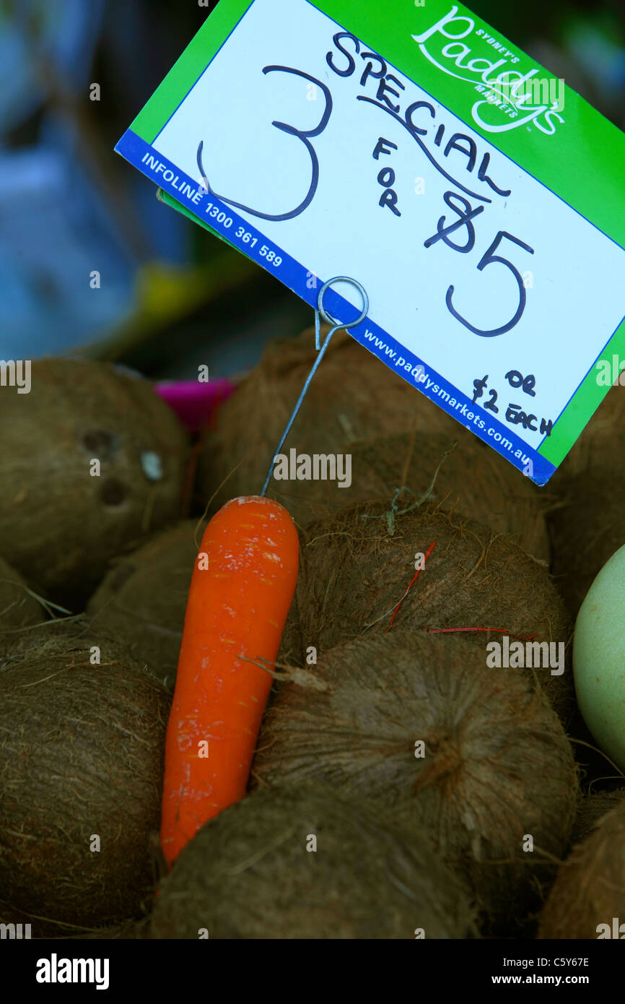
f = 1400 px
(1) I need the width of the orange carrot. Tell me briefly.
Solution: Around 3 cm, I'd say.
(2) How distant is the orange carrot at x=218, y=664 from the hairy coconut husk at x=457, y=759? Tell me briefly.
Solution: approx 10 cm
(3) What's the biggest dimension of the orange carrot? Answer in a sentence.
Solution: That's around 14 cm.
